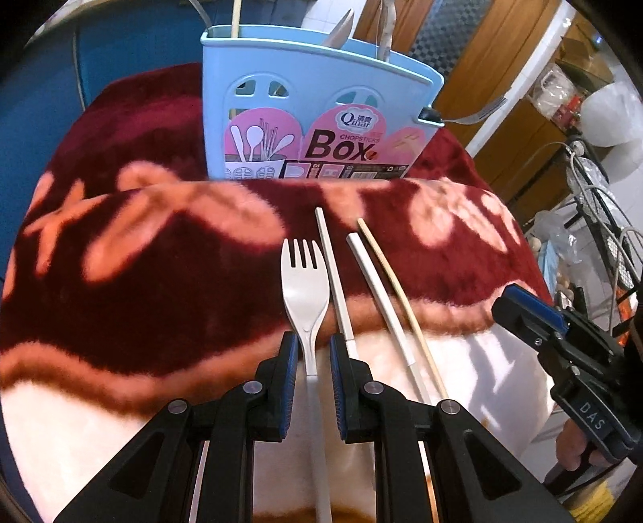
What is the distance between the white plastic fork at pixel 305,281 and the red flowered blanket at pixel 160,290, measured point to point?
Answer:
8 cm.
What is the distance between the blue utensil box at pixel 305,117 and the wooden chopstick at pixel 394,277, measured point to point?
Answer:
12 cm.
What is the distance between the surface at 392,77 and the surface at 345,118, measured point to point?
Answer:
4 cm.
